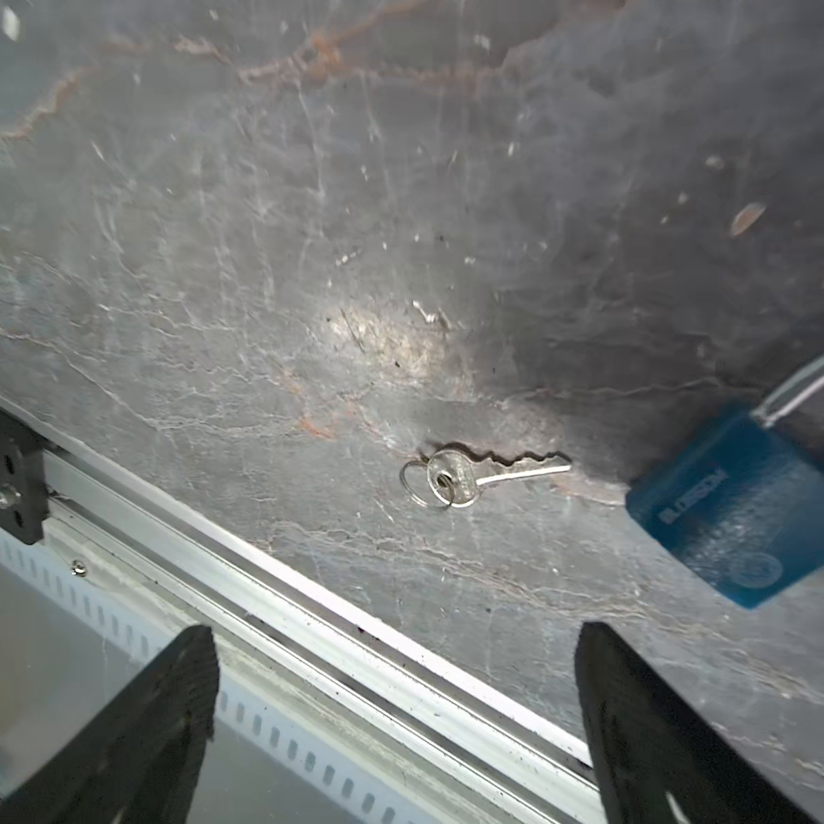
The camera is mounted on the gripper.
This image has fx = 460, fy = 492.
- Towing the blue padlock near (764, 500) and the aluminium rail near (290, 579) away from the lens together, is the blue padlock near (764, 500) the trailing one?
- yes
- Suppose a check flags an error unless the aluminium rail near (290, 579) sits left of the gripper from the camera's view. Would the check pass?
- yes
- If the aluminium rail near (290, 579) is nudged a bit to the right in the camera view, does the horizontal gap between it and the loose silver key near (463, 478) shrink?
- yes
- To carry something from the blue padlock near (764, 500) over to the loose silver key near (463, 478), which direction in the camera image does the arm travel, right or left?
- left
